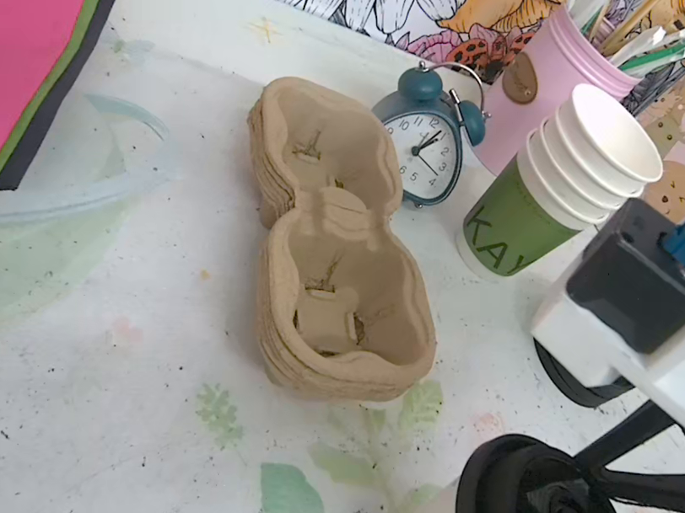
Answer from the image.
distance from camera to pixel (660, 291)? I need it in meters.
I'd say 0.152 m.
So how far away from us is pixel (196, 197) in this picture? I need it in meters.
About 0.388 m from the camera.
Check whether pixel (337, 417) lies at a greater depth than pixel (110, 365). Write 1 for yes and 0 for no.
1
